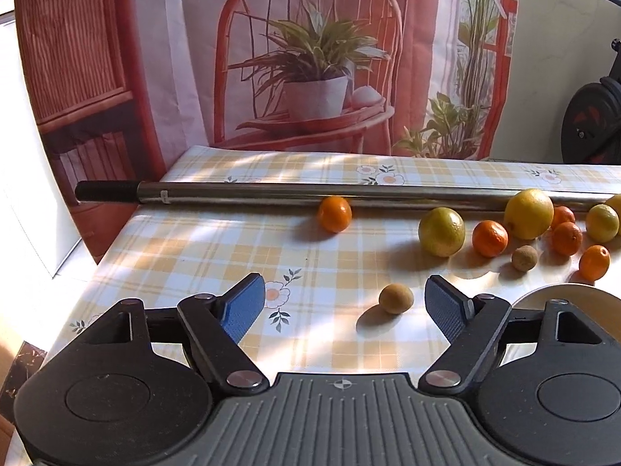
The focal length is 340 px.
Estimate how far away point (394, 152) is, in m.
0.865
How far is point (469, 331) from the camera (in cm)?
7.9
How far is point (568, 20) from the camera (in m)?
1.115
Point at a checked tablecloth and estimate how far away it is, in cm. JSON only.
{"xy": [205, 255], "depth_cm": 32.0}
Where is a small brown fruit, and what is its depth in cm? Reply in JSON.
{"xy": [395, 298], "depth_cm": 26.2}
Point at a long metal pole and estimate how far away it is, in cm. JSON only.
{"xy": [304, 194], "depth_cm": 37.8}
